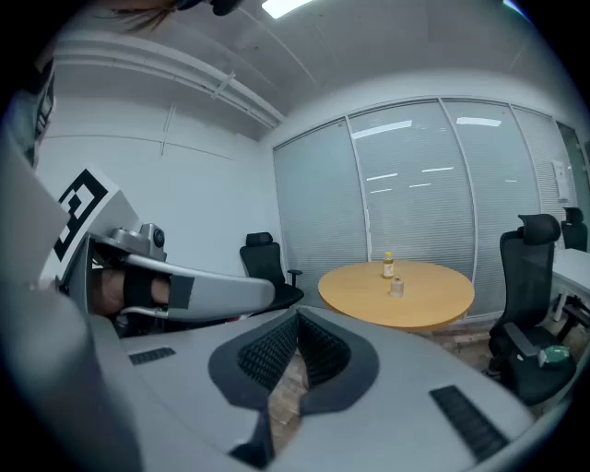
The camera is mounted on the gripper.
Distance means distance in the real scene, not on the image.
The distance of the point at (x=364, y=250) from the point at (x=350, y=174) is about 81 centimeters.
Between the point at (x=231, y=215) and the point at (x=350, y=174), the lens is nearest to the point at (x=350, y=174).
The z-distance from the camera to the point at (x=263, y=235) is 177 centimeters.
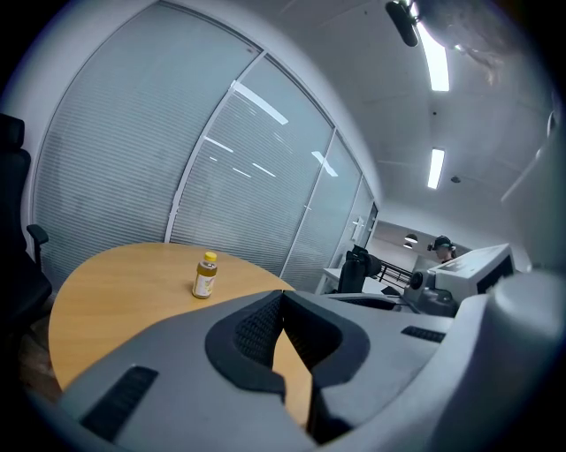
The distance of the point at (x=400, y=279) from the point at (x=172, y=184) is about 517 centimeters.
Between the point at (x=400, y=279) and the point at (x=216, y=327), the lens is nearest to the point at (x=216, y=327).
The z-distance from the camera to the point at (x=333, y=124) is 130 centimeters.
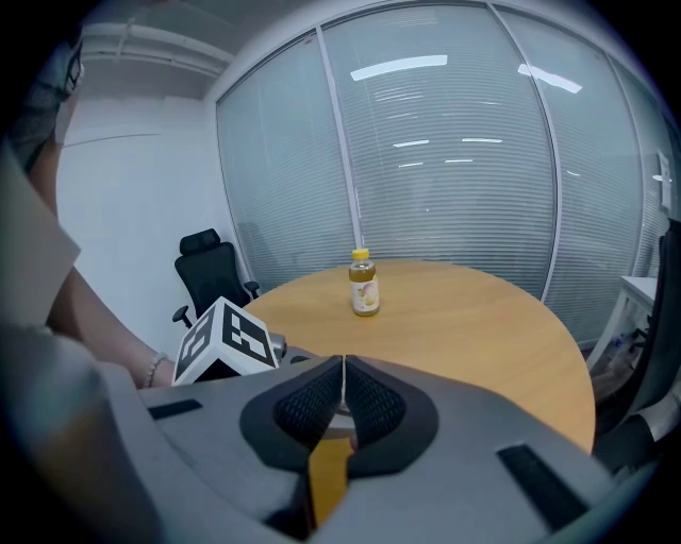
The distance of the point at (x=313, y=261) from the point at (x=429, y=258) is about 70 centimeters.
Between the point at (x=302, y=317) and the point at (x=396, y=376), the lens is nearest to the point at (x=396, y=376).
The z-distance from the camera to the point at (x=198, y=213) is 110 centimeters.
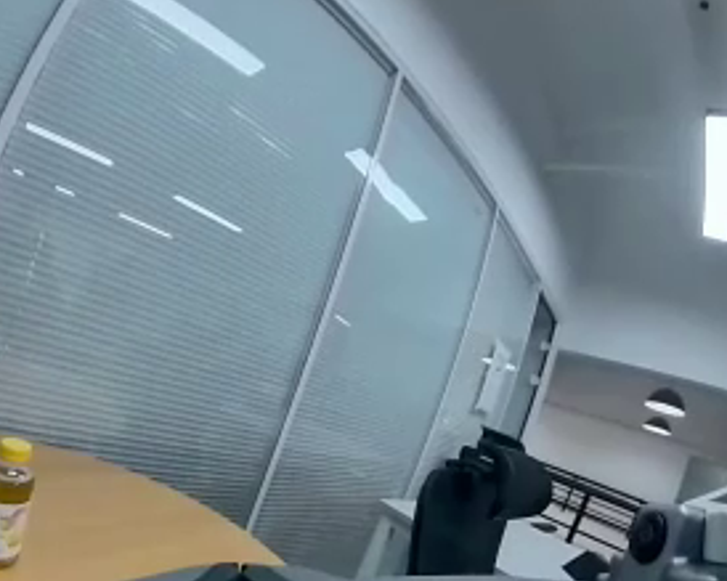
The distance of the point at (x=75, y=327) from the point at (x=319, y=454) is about 106 centimeters.
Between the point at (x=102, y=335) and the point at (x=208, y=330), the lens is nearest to the point at (x=102, y=335).
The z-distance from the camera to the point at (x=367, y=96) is 155 centimeters.
